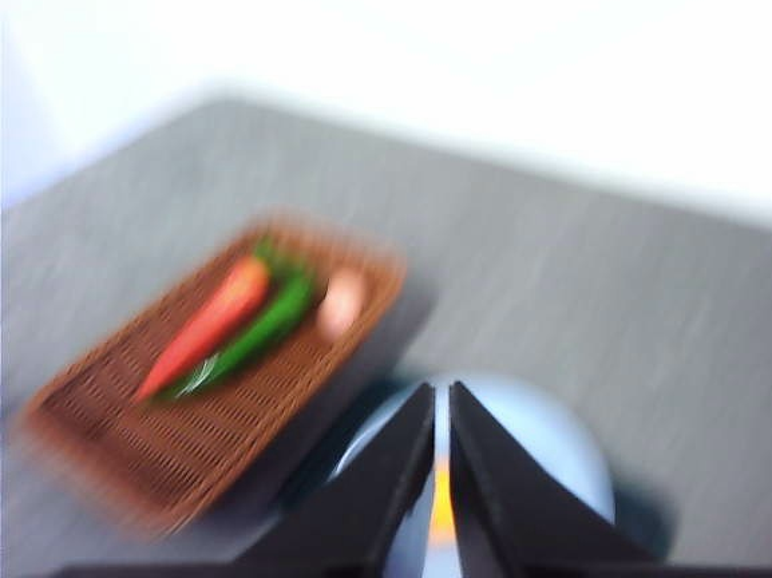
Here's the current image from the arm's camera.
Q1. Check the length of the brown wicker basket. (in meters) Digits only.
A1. 0.293

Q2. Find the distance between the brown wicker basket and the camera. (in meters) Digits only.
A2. 0.480

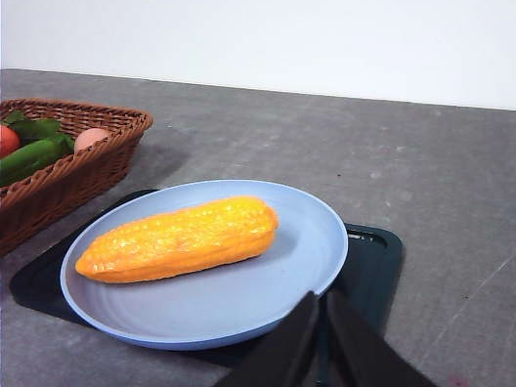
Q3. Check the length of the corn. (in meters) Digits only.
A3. 0.138

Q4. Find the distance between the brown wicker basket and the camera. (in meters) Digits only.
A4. 0.359

